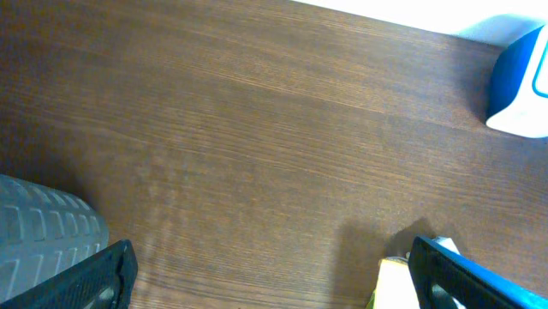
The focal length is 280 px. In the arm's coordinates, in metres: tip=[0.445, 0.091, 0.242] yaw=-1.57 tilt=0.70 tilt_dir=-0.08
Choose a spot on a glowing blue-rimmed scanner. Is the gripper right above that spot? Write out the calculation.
Glowing blue-rimmed scanner: at (518, 95)
Spot straight below the gripper: (259, 232)
Error right in the image ≈ 0.316 m
Error up in the image ≈ 0.167 m
Image right, in the arm's axes = (cos(yaw), sin(yaw)) = (cos(-1.57), sin(-1.57)) = (0.001, -1.000)
Image up, in the arm's axes = (-sin(yaw), cos(yaw)) = (1.000, 0.001)
Move = error right × image right + error up × image up = 0.316 × (0.001, -1.000) + 0.167 × (1.000, 0.001) = (0.167, -0.316) m
New position = tip + move = (0.445, 0.091) + (0.167, -0.316) = (0.612, -0.225) m
Distance to move = √(0.167² + (-0.316)²) = 0.357 m
Lined up (within 0.02 m)? 0.357 ≥ 0.02, so no
